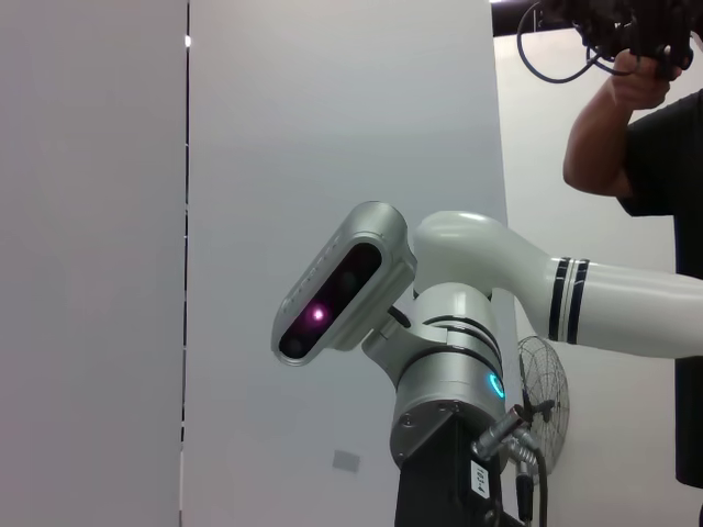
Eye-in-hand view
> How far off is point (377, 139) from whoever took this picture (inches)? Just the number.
34.1
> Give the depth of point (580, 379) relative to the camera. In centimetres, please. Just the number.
267.9
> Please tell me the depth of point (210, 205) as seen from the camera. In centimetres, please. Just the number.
90.2
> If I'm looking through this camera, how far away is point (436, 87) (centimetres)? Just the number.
86.3
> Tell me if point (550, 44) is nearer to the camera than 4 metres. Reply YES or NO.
YES.
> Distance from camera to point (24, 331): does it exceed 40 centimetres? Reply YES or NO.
YES.
